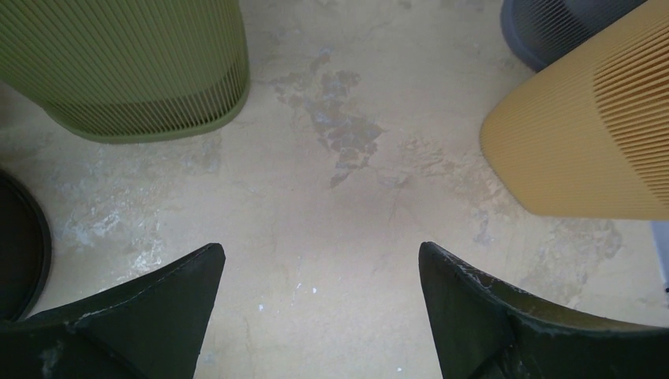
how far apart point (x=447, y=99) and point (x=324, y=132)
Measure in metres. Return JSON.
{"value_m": 0.21}
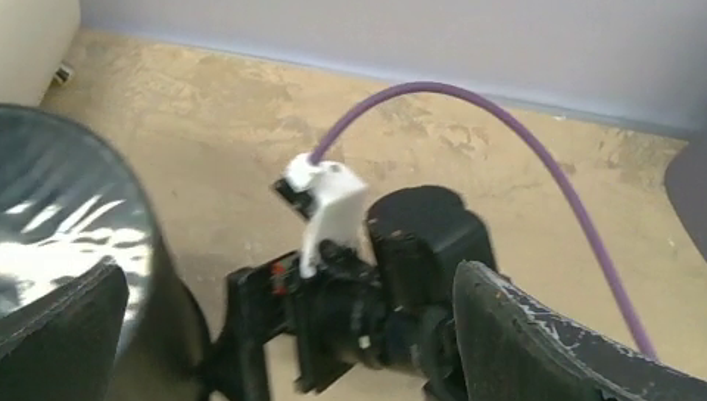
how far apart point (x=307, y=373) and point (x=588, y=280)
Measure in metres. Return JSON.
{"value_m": 0.37}
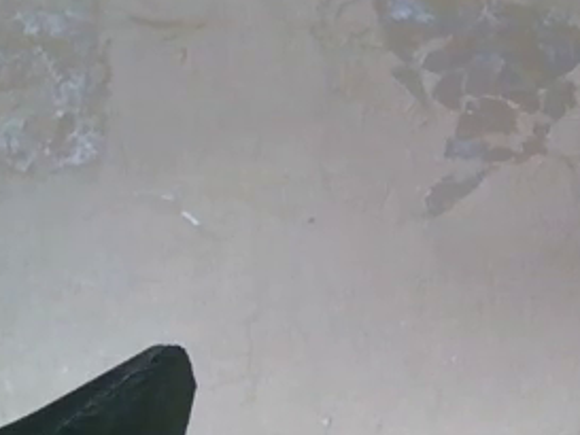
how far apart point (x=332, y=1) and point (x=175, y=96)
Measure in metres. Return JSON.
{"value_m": 0.09}
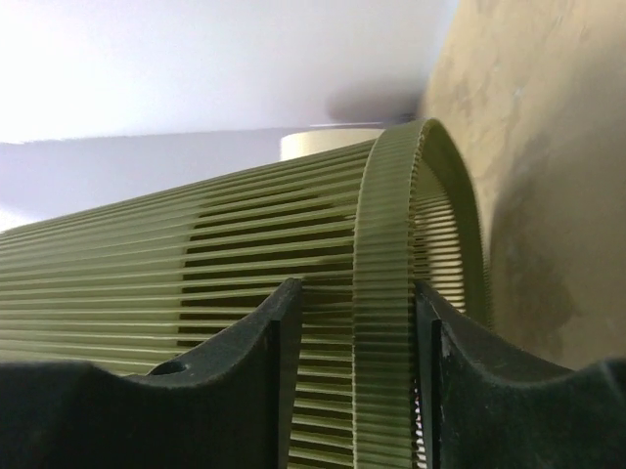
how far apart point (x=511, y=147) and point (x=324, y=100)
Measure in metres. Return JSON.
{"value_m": 0.50}
